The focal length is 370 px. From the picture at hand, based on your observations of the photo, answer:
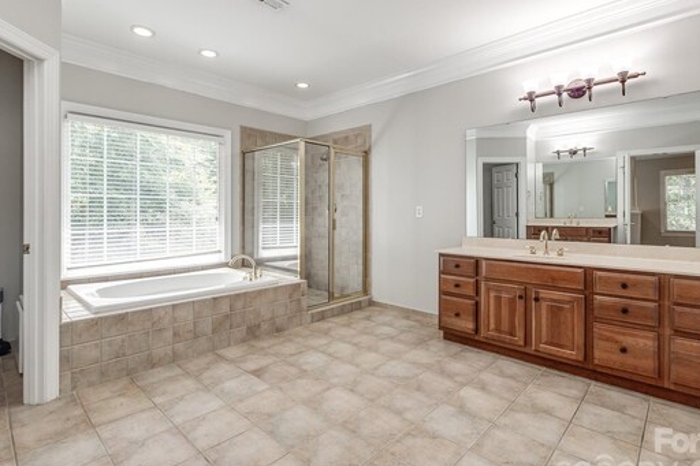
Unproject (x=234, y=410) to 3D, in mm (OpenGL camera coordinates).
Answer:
(-644, -989, -2144)

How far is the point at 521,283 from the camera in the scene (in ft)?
8.91

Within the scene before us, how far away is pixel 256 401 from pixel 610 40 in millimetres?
3456

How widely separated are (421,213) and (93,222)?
121 inches

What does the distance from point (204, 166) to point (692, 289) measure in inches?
164

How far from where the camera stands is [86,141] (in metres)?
3.29

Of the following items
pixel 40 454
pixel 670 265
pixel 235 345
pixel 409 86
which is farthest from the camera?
pixel 409 86

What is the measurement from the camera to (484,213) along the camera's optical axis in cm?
336

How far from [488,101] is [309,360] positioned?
269 centimetres

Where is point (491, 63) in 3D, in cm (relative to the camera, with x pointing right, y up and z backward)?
(126, 151, -320)

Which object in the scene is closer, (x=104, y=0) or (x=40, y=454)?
(x=40, y=454)

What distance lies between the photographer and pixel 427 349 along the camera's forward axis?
3033mm

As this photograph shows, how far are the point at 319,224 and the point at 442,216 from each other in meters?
1.38

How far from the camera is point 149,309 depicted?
2.71 meters

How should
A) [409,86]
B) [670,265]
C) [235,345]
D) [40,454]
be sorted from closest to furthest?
[40,454], [670,265], [235,345], [409,86]

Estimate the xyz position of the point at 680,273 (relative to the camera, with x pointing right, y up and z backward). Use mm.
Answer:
(1861, -227, -2062)

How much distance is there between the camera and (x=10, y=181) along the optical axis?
3026mm

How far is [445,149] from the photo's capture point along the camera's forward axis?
143 inches

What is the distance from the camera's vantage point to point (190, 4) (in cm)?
255

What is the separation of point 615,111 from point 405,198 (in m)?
1.99

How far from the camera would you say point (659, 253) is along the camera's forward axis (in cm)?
255

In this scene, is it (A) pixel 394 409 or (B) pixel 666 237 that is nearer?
(A) pixel 394 409

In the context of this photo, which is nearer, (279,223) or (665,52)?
(665,52)
